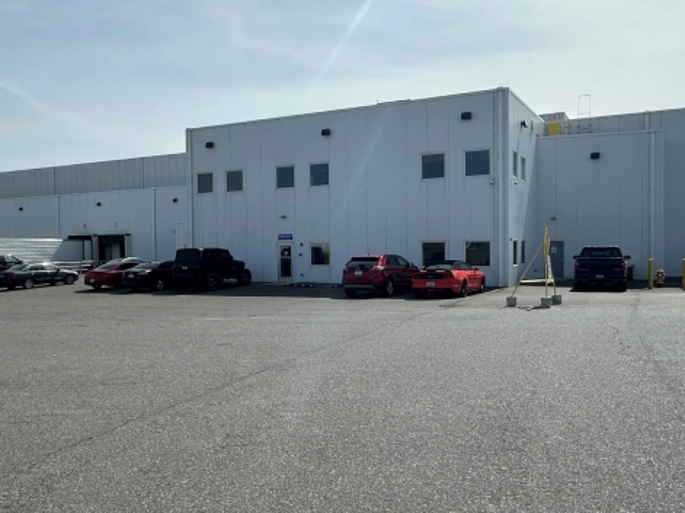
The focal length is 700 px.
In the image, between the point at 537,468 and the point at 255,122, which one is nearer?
the point at 537,468

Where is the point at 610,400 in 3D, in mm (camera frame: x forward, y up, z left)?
(7553, -1531, -2845)

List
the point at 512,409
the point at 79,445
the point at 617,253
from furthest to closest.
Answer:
the point at 617,253 → the point at 512,409 → the point at 79,445

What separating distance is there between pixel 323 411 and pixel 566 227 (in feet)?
97.9

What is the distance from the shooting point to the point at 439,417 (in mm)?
6916

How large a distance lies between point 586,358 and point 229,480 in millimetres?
6778

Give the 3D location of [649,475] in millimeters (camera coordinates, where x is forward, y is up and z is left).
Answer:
(5165, -1595, -2228)

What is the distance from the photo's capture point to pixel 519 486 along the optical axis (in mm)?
4984

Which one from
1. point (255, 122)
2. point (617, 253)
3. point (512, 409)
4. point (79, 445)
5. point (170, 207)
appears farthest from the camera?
point (170, 207)

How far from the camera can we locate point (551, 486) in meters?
4.98

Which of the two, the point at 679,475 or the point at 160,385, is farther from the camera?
the point at 160,385

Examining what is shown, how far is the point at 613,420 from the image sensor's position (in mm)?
6715

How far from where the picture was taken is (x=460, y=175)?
29781 millimetres

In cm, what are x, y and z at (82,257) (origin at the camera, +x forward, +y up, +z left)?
(4773, -10, 1778)

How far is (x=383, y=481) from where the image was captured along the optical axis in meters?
5.11

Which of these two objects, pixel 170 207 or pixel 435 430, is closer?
pixel 435 430

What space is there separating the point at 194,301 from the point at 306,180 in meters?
10.9

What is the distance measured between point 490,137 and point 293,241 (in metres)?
10.5

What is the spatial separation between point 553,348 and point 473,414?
15.9 ft

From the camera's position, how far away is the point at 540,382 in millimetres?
8552

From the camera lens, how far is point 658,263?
110 ft

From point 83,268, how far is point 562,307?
34598mm

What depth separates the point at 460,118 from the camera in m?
29.7
